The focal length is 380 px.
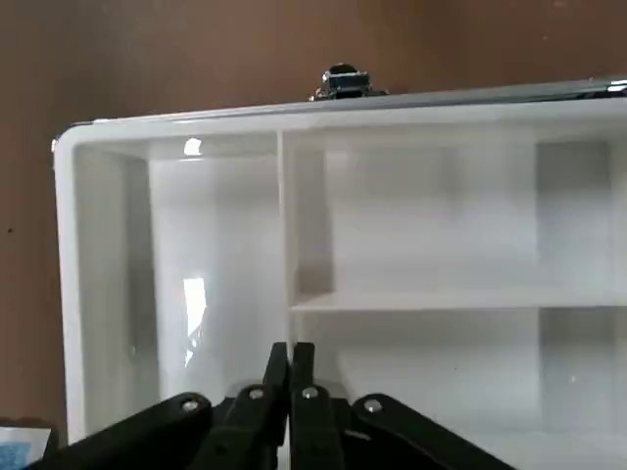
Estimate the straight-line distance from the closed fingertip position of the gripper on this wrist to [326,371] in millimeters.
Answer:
35

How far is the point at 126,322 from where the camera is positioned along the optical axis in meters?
0.17

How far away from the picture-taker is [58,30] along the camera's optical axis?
10.88 inches

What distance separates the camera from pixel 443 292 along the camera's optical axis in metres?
0.18

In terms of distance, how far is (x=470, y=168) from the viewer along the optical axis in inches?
7.14

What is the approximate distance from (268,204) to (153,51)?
0.599 ft

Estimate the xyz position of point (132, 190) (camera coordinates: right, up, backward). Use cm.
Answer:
(-8.3, 2.3, -17.2)

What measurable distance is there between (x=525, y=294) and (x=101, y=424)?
19.8 cm

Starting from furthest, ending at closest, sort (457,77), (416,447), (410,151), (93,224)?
1. (457,77)
2. (410,151)
3. (93,224)
4. (416,447)

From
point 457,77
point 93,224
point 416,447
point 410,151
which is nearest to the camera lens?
point 416,447

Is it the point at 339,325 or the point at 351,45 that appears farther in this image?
the point at 351,45

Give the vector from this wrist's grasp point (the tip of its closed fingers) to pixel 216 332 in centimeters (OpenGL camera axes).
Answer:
(-3.9, 0.7, -2.5)

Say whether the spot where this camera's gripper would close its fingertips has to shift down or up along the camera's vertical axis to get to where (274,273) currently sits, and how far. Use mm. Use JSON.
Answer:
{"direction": "up", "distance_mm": 35}

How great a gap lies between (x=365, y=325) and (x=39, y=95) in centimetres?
28.6

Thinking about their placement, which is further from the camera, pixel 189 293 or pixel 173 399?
pixel 189 293

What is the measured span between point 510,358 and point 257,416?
14.4 cm

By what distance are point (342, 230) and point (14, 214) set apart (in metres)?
0.25

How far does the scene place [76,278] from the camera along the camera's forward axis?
0.14 metres

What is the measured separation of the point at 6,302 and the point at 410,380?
0.29 meters

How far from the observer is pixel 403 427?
93 millimetres

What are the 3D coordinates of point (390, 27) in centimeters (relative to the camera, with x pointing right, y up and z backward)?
(5.5, 15.5, -27.4)

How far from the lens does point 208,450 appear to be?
0.256 ft

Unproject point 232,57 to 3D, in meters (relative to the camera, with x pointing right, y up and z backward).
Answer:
(-0.060, 0.133, -0.275)

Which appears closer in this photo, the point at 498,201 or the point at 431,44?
the point at 498,201

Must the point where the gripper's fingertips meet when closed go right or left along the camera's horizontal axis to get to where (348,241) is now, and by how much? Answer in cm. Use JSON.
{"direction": "right", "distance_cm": 2.4}

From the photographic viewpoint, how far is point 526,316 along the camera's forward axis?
18.7cm

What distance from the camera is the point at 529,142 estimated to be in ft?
0.58
